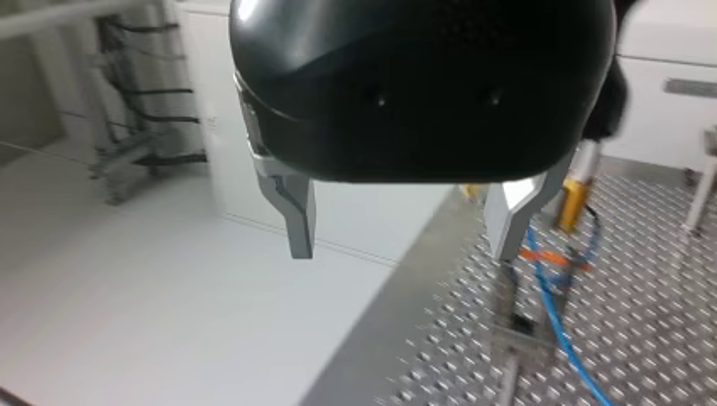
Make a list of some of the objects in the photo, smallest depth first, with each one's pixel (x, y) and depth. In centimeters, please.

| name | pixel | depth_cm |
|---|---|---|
| gray metal bracket | [535, 352] | 24.0 |
| white cabinet | [658, 127] | 104.6 |
| metal frame | [65, 17] | 142.7 |
| white cabinet | [376, 222] | 154.7 |

